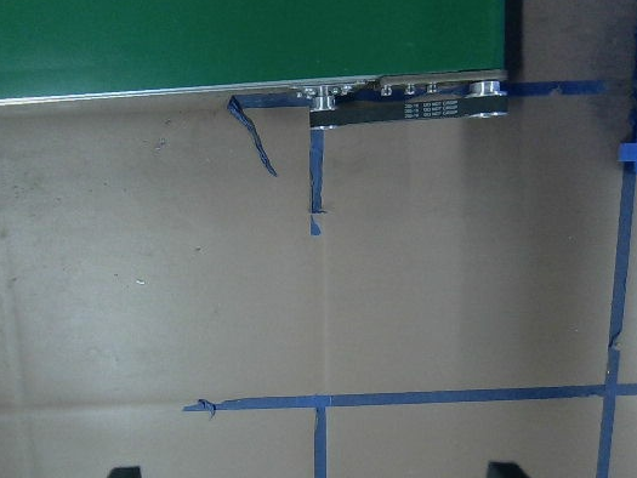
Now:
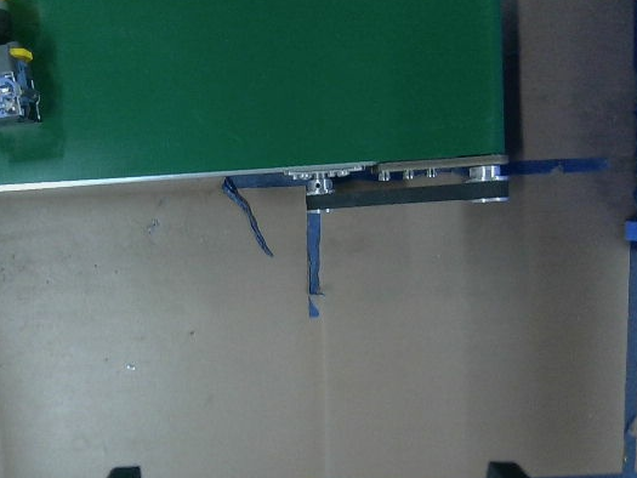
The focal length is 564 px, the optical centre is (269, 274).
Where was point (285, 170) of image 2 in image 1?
[290, 83]
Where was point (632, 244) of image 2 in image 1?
[625, 166]
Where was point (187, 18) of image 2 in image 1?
out of view
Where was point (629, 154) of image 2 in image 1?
[626, 77]
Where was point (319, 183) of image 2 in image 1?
[323, 100]
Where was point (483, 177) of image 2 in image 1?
[482, 92]
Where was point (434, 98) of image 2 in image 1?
[437, 12]
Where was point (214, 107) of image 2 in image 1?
[221, 19]
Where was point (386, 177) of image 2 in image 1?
[388, 92]
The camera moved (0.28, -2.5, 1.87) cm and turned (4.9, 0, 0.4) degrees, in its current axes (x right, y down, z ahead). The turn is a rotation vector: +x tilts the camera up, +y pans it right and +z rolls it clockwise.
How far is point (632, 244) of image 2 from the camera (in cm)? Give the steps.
Match in image 1: (625, 166)
Lens distortion: small
Corrected for the turn = (625, 166) rotated by (-4.9, 0, -0.4) degrees = (620, 213)
Shift in y = 213 - 244 = -31 px
Pixels from centre = 213 - 274 = -61 px
Depth = (focal length * move down - pixels from centre * move ahead) / shift = (564 * (-2.5) - (-61) * 1.87) / (-31) = (-1410 - (-114.07)) / (-31) = -1295.93 / (-31) = 41.8 cm
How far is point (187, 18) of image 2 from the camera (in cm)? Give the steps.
Match in image 1: out of view, so can't triangulate
Depth ≈ 33.2 cm
